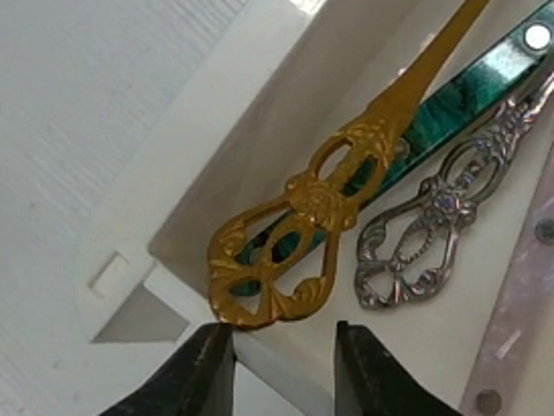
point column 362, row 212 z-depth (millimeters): 215
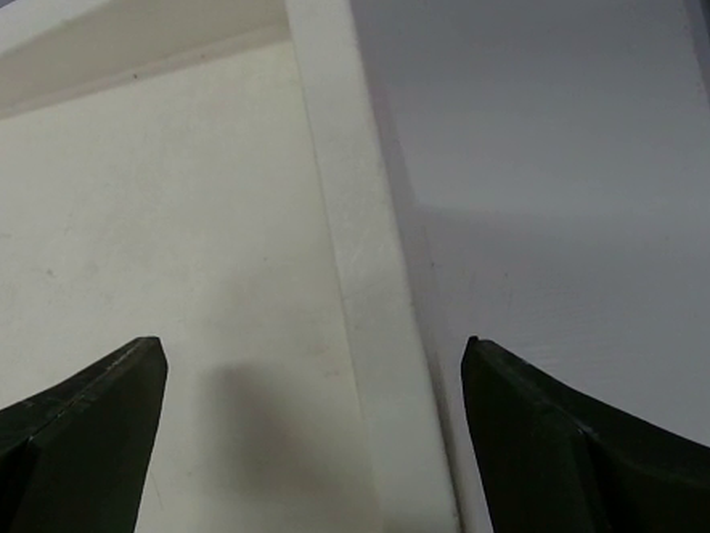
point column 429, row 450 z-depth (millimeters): 118
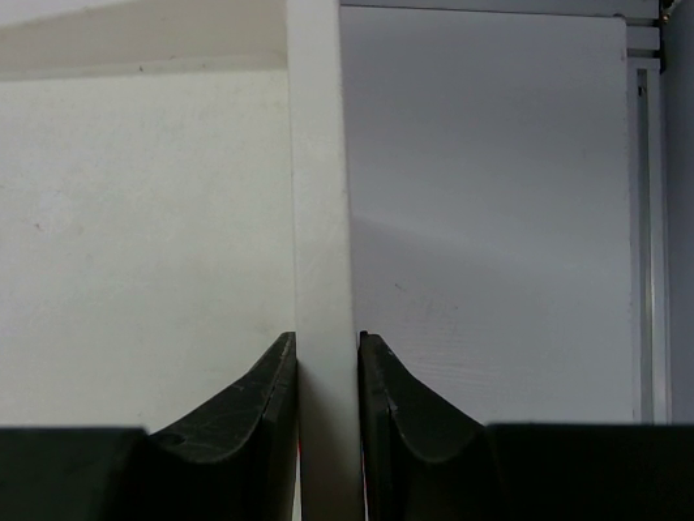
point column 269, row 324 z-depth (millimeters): 159
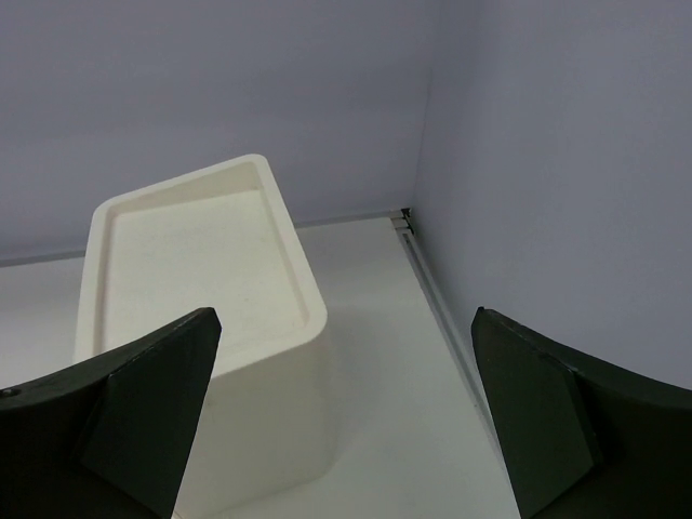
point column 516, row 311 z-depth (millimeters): 550
